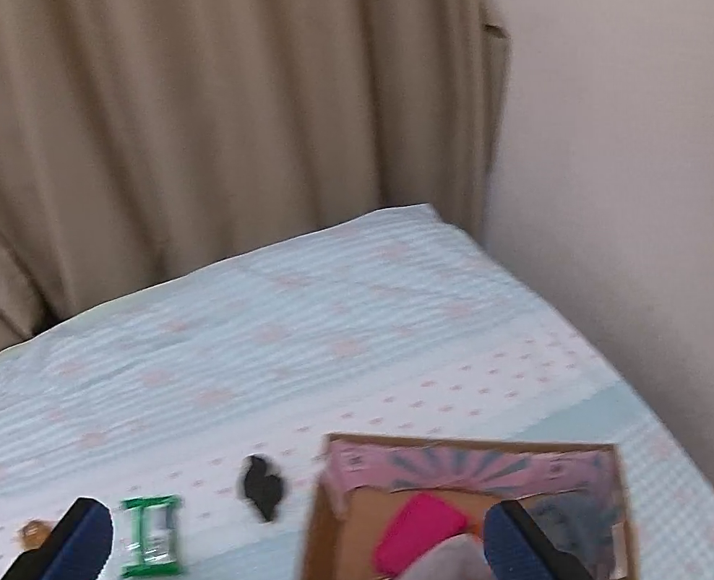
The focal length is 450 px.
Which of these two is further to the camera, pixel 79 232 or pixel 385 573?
pixel 79 232

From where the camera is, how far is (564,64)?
2.118 ft

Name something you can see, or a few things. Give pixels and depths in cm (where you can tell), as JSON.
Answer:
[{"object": "wall", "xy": [691, 174]}, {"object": "green packet", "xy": [151, 537], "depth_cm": 42.0}, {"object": "white cloth", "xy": [445, 564], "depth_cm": 35.6}, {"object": "pink pouch", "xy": [420, 529], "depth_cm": 39.9}]

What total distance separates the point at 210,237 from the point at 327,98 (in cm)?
37.6

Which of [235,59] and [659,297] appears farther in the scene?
[235,59]

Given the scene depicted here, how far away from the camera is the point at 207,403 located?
1.968ft

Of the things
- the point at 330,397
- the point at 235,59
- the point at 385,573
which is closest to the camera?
the point at 385,573

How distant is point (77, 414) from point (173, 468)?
22.0 centimetres

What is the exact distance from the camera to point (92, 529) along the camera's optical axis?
3.15 inches

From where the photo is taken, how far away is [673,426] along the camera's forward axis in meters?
0.611

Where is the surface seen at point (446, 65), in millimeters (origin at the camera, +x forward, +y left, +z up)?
(854, -203, 486)

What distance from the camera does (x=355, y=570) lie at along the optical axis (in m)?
0.398

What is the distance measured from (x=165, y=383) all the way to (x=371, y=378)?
0.318 meters

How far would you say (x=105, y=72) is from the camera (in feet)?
2.114

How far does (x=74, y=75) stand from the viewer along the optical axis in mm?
596

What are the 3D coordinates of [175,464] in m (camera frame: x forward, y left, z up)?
(0.520, 0.240, -0.226)

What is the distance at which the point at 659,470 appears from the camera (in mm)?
463

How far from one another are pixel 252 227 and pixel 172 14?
47.8 cm
